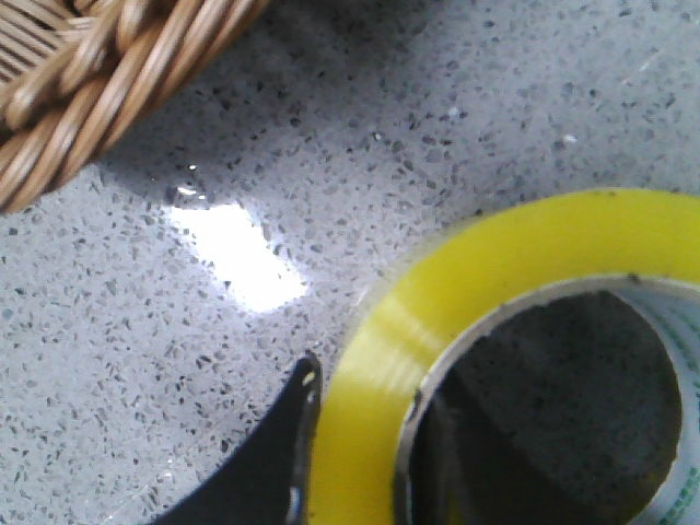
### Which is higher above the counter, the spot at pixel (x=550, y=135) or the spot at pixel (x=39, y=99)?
spot at pixel (x=39, y=99)

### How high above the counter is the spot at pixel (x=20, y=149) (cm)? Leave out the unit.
6.8

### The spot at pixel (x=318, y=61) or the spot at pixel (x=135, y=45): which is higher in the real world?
spot at pixel (x=135, y=45)

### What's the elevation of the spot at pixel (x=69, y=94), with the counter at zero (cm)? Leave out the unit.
6.7

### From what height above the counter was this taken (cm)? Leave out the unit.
14.4

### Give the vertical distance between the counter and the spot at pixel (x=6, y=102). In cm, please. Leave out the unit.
6.9

